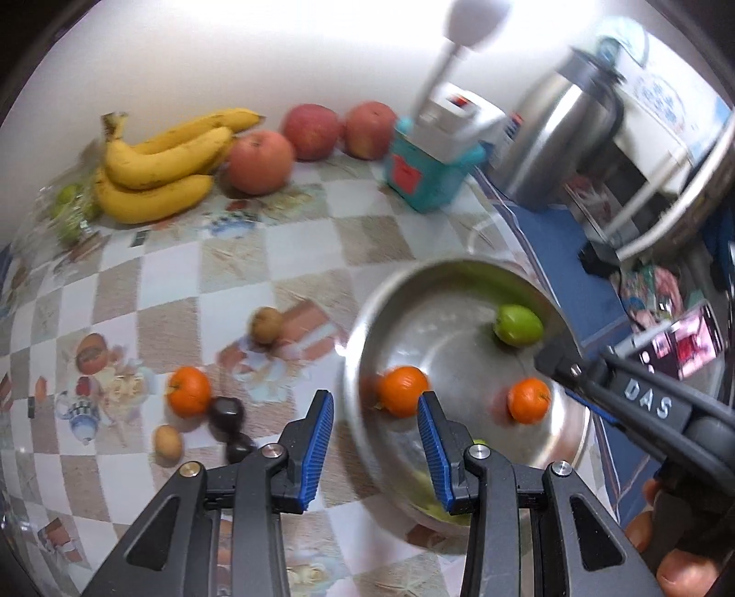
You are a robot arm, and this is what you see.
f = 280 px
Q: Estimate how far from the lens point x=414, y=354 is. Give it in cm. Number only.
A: 22.8
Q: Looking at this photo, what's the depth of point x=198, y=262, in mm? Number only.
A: 220
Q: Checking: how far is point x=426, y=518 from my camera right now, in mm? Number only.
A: 149
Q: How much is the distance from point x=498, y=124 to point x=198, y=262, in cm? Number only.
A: 33.4
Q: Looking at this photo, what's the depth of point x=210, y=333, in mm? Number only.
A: 201
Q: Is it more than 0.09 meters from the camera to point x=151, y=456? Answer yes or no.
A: yes
